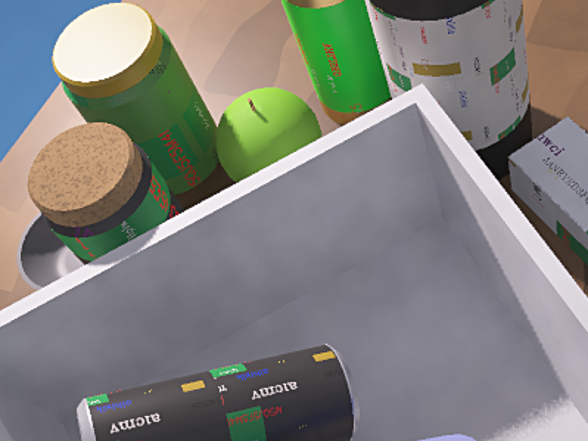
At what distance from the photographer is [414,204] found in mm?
569

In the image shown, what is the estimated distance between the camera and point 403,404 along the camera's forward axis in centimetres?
52.9

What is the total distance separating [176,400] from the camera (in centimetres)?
43.2

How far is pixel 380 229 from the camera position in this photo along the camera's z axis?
573 mm

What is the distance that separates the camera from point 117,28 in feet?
1.950

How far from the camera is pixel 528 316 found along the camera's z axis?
49.8 cm

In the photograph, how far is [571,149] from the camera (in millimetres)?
553

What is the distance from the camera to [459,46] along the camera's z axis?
0.496 m
